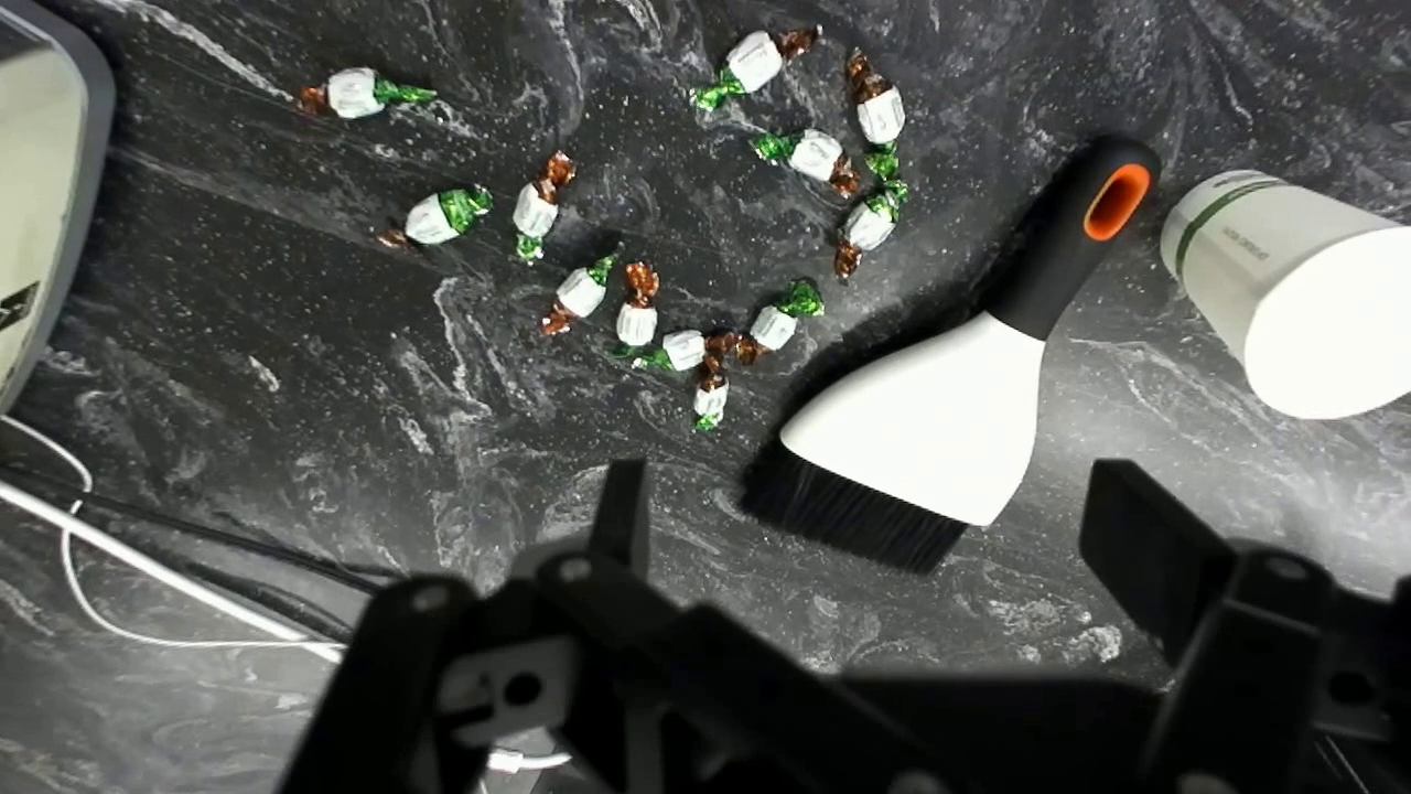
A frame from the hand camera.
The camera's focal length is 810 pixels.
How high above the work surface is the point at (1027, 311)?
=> 3.1 centimeters.
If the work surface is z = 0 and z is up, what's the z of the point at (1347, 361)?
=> 11.0 centimeters.
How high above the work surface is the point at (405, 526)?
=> 0.0 centimeters.
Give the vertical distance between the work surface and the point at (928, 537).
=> 2.4 centimeters.
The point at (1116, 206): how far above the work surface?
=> 2.3 centimeters.
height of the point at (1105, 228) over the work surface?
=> 2.6 centimeters.
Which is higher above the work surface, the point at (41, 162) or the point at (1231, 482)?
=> The point at (41, 162).
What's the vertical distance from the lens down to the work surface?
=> 39.3 centimeters.
